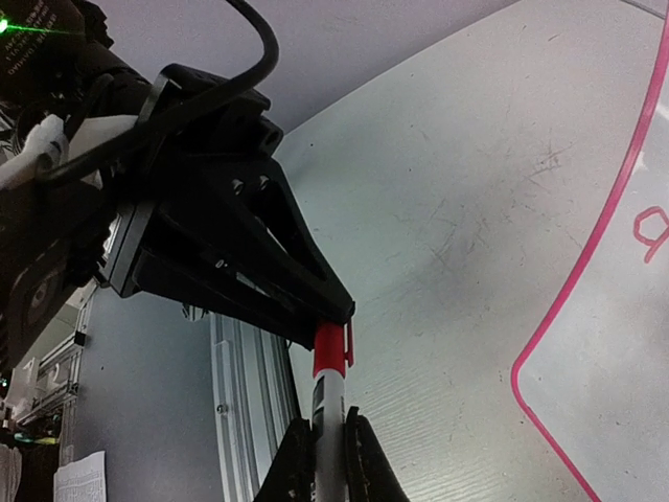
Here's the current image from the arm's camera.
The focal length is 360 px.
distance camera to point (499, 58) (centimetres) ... 43.4
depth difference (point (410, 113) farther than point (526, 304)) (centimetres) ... 20.2
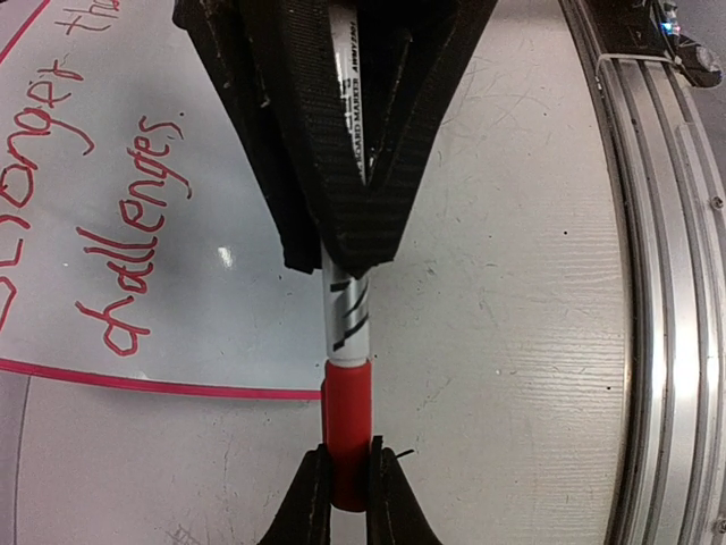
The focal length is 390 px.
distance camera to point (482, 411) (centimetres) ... 24.3
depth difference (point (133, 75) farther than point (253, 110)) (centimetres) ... 15.9
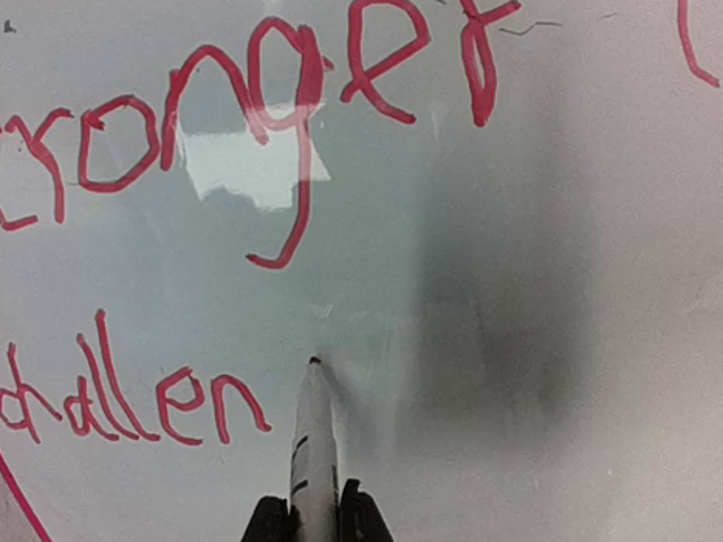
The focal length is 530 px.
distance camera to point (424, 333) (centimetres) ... 14.7
